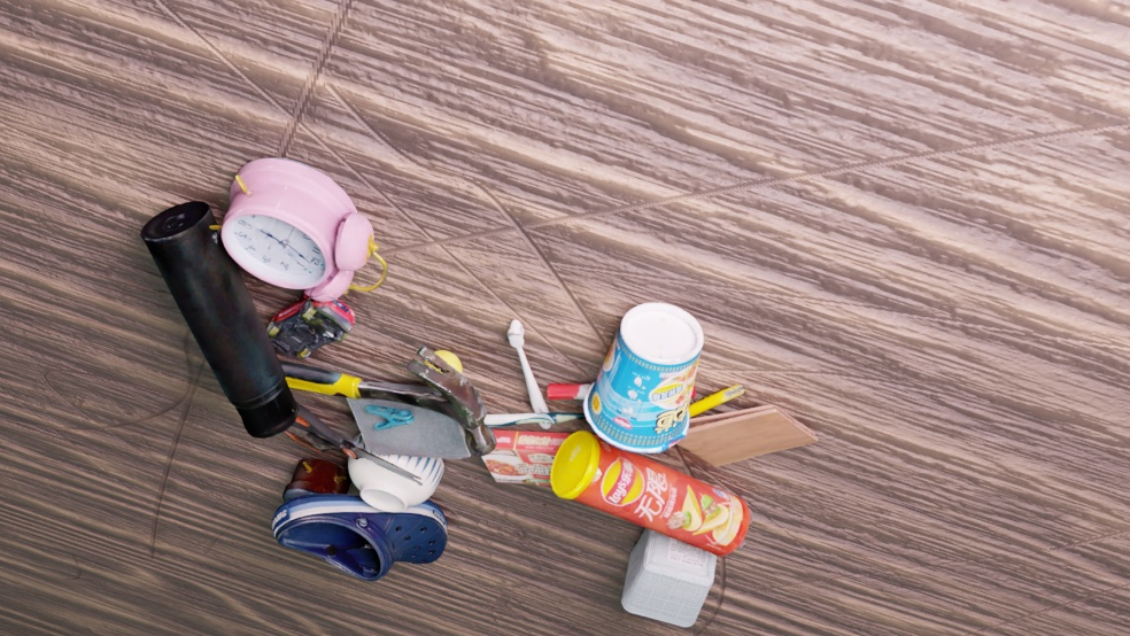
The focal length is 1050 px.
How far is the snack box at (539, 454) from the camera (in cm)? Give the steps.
Opposite edges: (494, 430), (581, 431)
True size parallel to the image plane ≈ 9.6 cm
Apparent size = √((581 − 494)² + (431 − 430)²) = 87 px
Distance from the camera = focal length × true size / apparent size = 1050 × 9.6 / 87 = 115.9 cm
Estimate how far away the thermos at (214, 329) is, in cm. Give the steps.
Opposite edges: (168, 208), (281, 432)
True size parallel to the image plane ≈ 24.7 cm
Apparent size = √((281 − 168)² + (432 − 208)²) = 251 px
Distance from the camera = focal length × true size / apparent size = 1050 × 24.7 / 251 = 103.3 cm
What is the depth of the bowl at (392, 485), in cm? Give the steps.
Opposite edges: (347, 467), (442, 476)
True size parallel to the image plane ≈ 11.5 cm
Apparent size = √((442 − 347)² + (476 − 467)²) = 95 px
Distance from the camera = focal length × true size / apparent size = 1050 × 11.5 / 95 = 127.1 cm
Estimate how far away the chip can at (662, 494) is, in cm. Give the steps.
Opposite edges: (556, 457), (745, 537)
True size parallel to the image plane ≈ 21.2 cm
Apparent size = √((745 − 556)² + (537 − 457)²) = 205 px
Distance from the camera = focal length × true size / apparent size = 1050 × 21.2 / 205 = 108.6 cm
